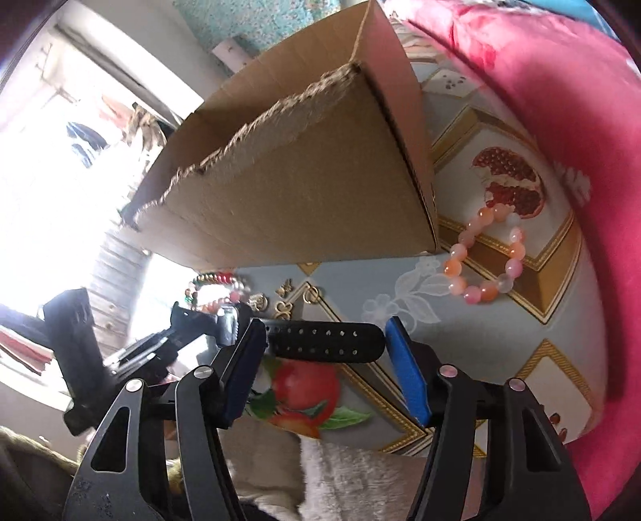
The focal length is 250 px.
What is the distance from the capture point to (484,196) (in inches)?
5.19

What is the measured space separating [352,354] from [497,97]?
0.256 meters

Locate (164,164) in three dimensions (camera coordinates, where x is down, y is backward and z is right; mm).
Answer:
(-127, -252, -209)

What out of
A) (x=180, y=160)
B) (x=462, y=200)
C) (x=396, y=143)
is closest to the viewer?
(x=396, y=143)

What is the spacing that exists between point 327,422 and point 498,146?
223mm

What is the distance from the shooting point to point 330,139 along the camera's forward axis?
0.244 ft

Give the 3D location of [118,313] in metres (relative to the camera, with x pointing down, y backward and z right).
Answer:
(0.506, -1.762, -2.050)

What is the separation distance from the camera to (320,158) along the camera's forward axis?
0.274 feet

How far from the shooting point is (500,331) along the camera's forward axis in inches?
3.87

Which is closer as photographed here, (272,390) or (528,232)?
(528,232)

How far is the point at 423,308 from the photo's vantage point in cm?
12.5

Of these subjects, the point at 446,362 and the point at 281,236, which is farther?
the point at 281,236

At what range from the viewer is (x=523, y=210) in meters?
0.113

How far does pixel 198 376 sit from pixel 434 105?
271 millimetres

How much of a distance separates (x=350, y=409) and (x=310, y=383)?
0.030m

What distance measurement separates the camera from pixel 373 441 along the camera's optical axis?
0.107 m

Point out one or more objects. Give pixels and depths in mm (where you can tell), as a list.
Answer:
- white fluffy cloth [341,472]
- pink blanket [561,100]
- box [301,180]: 97 mm

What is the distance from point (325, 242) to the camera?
149 mm
